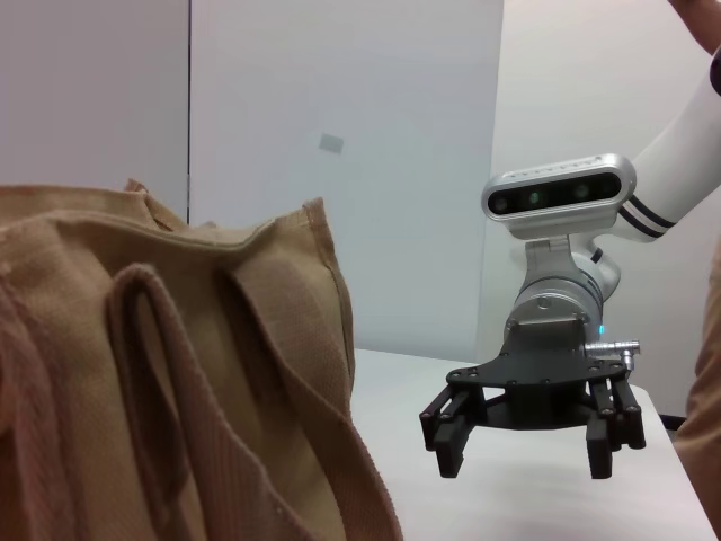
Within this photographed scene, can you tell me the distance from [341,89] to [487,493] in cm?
58.4

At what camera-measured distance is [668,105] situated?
1913 millimetres

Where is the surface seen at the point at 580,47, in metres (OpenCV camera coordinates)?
(0.633, -0.629, 1.928)

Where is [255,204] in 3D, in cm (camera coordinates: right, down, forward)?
(-14.0, -9.9, 98.4)

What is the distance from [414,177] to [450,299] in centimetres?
17.5

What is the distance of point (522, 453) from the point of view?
614 mm

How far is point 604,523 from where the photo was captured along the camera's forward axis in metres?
0.497

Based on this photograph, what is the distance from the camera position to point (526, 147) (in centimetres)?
200.2

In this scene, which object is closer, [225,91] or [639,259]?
[225,91]

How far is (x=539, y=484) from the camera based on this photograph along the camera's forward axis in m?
0.556

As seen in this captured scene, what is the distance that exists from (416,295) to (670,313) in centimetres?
143.5

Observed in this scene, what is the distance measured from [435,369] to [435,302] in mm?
111

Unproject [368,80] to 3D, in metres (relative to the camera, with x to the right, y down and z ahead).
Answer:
(0.021, -0.257, 0.915)

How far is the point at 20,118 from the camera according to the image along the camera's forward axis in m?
0.660

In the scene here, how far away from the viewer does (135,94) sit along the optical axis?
84.5 cm

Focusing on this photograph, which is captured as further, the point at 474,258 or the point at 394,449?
the point at 474,258

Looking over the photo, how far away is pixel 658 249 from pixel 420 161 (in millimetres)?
1411

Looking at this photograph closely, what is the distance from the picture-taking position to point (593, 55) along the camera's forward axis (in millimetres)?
1926

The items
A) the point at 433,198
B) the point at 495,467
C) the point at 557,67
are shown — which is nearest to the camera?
the point at 495,467

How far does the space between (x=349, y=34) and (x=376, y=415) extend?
1.665ft

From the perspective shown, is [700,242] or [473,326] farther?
[700,242]

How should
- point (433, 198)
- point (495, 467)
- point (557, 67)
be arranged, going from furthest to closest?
point (557, 67), point (433, 198), point (495, 467)

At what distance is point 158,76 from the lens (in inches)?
34.98
